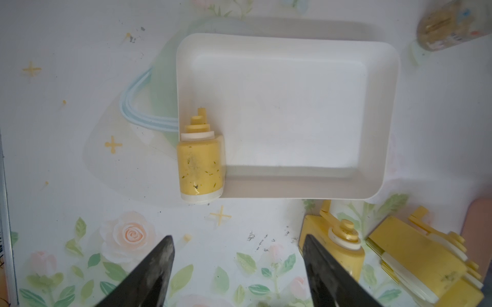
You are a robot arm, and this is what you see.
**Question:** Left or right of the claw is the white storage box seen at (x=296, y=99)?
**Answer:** right

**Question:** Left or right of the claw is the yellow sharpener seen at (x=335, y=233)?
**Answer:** right

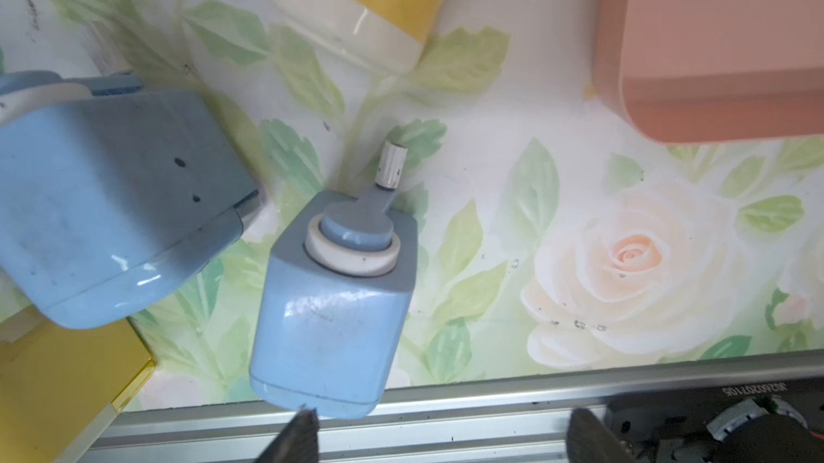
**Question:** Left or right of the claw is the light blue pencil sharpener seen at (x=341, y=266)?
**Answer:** left

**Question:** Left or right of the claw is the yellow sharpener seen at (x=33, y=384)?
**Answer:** left

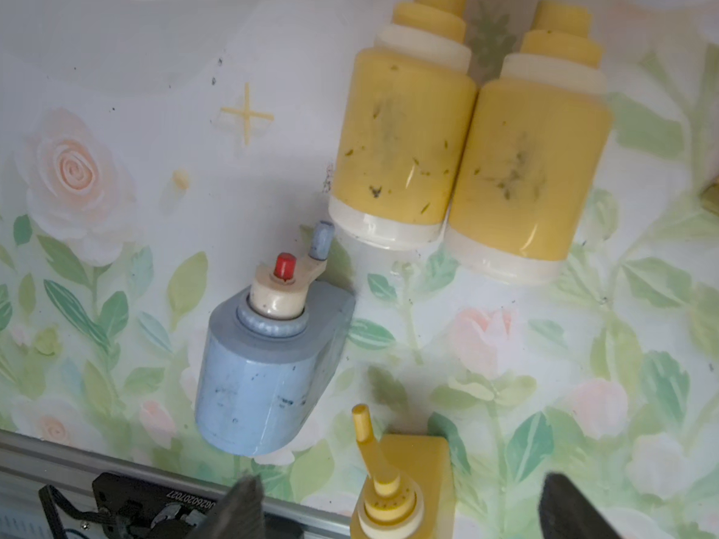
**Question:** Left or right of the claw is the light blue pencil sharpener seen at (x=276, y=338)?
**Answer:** left

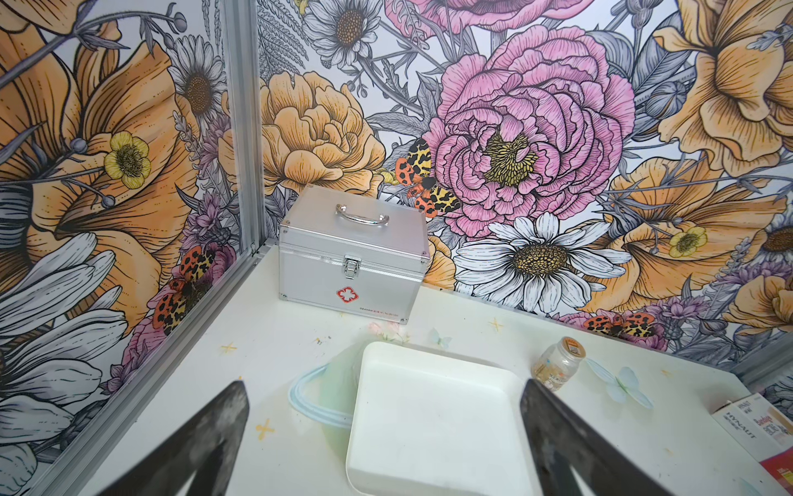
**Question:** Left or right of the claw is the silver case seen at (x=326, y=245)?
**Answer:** left

